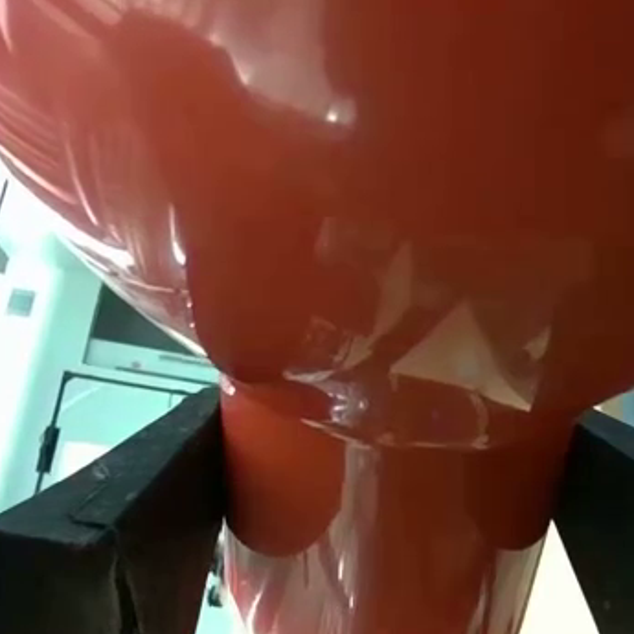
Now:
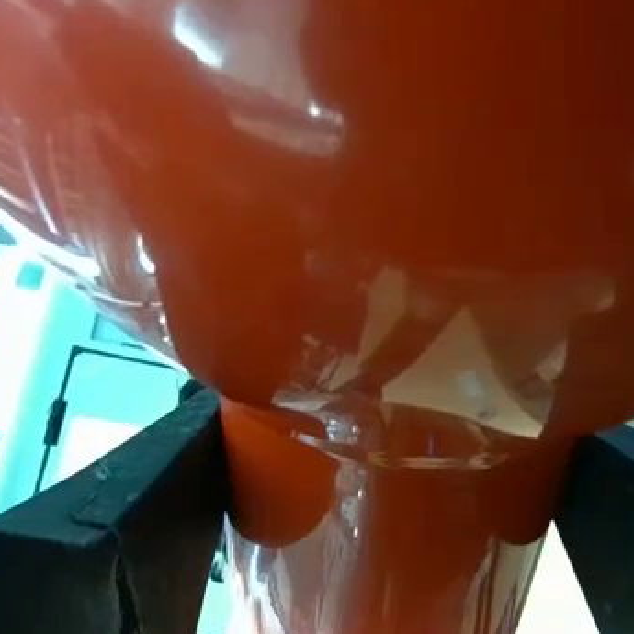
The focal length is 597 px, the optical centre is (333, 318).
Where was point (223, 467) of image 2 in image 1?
on the gripper
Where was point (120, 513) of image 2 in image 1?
on the gripper
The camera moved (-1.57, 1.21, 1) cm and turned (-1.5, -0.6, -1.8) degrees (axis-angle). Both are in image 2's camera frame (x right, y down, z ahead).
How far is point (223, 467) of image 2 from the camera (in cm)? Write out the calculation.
Match in image 1: it moves with the camera, so can't triangulate
Depth ≈ 9.1 cm
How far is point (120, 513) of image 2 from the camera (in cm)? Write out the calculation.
Match in image 1: it moves with the camera, so can't triangulate
Depth ≈ 6.1 cm
